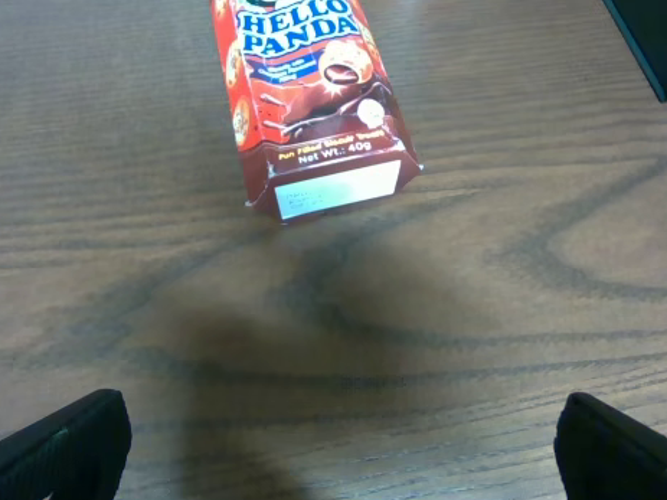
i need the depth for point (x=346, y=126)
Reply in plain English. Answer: It's 195 mm away.
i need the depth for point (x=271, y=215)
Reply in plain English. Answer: It's 213 mm away.
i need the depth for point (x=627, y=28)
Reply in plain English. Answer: It's 272 mm away.
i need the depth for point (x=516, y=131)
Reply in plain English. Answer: It's 247 mm away.
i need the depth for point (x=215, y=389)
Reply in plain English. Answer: It's 196 mm away.
